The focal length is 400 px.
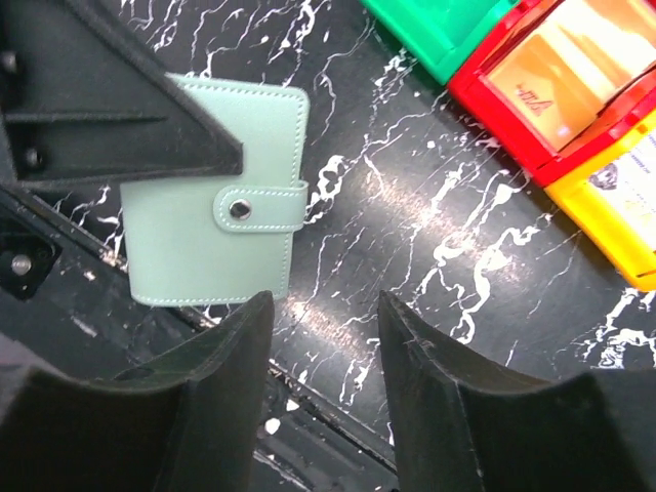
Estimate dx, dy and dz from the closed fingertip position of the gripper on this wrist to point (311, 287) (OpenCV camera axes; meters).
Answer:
(-0.015, 0.016, 0.237)

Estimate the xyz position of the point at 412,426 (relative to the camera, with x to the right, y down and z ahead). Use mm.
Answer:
(19, 41, 93)

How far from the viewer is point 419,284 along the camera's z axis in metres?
0.376

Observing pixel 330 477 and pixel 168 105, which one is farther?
pixel 330 477

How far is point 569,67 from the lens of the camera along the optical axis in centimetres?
34.3

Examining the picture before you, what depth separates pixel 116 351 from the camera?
1.331ft

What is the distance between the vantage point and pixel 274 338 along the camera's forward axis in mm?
390

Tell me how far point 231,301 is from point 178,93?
0.097 metres

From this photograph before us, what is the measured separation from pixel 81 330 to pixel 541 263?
0.456m

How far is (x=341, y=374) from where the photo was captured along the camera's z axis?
1.263 feet

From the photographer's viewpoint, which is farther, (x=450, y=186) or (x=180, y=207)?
(x=450, y=186)

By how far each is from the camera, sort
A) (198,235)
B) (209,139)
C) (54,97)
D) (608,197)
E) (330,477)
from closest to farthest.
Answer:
1. (54,97)
2. (209,139)
3. (198,235)
4. (608,197)
5. (330,477)

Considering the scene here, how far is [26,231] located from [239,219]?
34.9cm

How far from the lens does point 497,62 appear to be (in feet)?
1.148

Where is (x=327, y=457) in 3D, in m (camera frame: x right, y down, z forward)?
(-0.001, 0.203, 0.391)

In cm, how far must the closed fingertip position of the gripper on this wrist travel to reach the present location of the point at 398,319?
4.1

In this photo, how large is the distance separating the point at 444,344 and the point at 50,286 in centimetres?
44.6

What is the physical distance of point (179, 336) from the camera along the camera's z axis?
403mm

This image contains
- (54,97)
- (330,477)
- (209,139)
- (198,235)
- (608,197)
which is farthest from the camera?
(330,477)

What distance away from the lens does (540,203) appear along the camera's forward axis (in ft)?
1.197

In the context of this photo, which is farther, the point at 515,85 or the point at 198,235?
the point at 515,85

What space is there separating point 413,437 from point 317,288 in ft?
0.969

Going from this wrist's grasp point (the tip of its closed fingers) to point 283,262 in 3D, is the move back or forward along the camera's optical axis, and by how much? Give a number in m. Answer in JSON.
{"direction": "forward", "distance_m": 0.047}

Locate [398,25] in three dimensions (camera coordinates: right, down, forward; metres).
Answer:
(0.059, -0.192, 0.339)

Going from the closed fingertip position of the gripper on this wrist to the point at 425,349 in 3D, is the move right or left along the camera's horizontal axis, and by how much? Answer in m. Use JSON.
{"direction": "right", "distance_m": 0.024}

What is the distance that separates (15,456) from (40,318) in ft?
1.541

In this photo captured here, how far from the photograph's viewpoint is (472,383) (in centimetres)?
6.9
